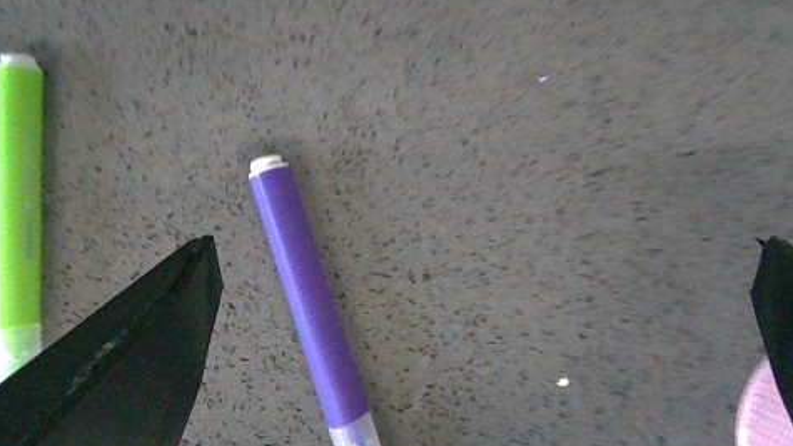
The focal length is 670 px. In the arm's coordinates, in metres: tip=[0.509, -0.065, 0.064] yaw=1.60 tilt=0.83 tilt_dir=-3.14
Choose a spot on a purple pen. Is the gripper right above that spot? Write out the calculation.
Purple pen: pixel (343, 398)
Spot straight below the gripper: (425, 307)
Error right in the image ≈ -0.028 m
Error up in the image ≈ -0.031 m
Image right, in the arm's axes = (cos(yaw), sin(yaw)) = (cos(1.60), sin(1.60)) = (-0.029, 1.000)
Image up, in the arm's axes = (-sin(yaw), cos(yaw)) = (-1.000, -0.029)
Move = error right * image right + error up * image up = -0.028 * (-0.029, 1.000) + (-0.031) * (-1.000, -0.029) = (0.032, -0.027) m
Target = tip + move = (0.509, -0.065) + (0.032, -0.027) = (0.541, -0.092) m
Distance to move = sqrt(0.032^2 + (-0.027)^2) = 0.042 m
Lined up (within 0.02 m)? 0.042 >= 0.02, so no
